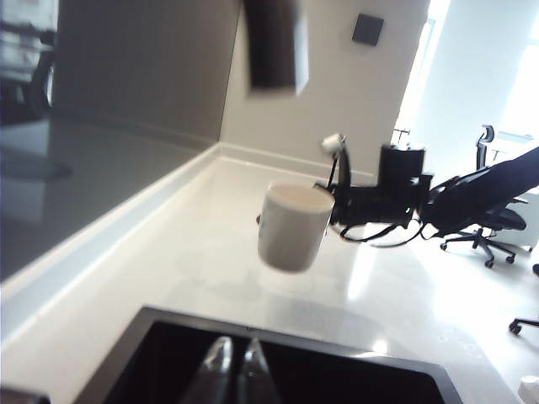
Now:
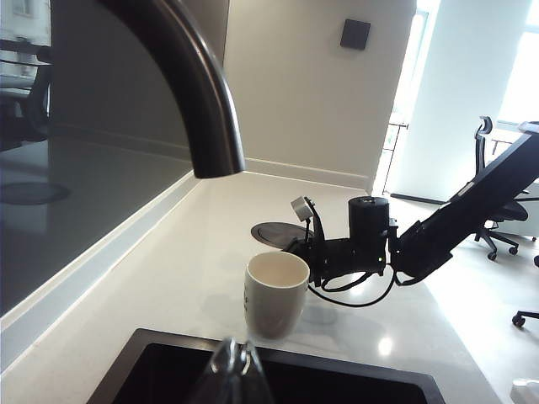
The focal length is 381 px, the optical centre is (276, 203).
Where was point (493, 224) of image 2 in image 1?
[490, 232]
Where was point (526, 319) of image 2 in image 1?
[523, 327]
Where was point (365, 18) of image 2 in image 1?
[378, 13]
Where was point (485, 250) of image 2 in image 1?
[482, 258]
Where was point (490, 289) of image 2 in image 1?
[487, 295]
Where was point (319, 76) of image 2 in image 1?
[329, 70]
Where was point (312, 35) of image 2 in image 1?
[323, 29]
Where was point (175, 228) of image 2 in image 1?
[180, 213]
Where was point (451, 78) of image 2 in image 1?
[456, 85]
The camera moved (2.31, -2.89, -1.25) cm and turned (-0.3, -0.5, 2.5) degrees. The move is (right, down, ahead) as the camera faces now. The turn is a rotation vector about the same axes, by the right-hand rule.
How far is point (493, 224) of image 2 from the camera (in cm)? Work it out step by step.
Match in image 1: (490, 232)
Lens distortion: small
With the camera's turn undone = (490, 232) rotated by (0.3, 0.5, -2.5) degrees = (495, 221)
Shift in y = 221 - 224 = -3 px, too small to triangulate
Depth by eye ~ 335.9 cm
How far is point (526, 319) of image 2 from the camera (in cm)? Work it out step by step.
Match in image 1: (523, 327)
Lens distortion: small
With the camera's turn undone = (523, 327) rotated by (0.3, 0.5, -2.5) degrees = (533, 315)
Shift in x = 533 - 526 = 7 px, too small to triangulate
Depth by eye ~ 219.2 cm
